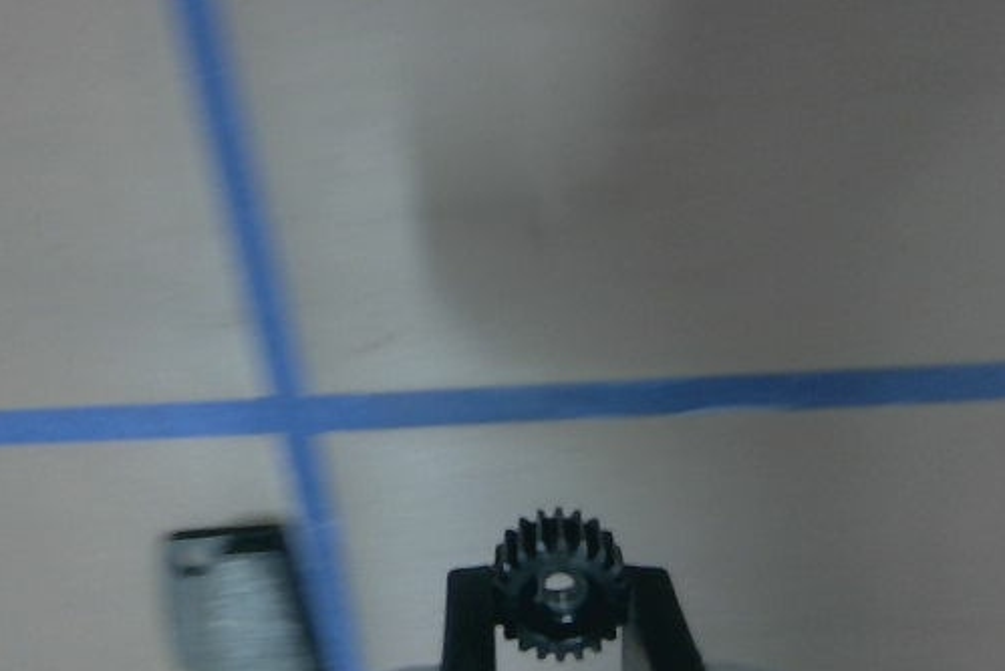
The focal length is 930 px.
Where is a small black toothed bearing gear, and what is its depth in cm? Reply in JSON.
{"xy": [556, 571], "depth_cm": 14.7}
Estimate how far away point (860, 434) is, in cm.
22.7
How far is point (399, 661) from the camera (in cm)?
25.6
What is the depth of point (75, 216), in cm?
22.1
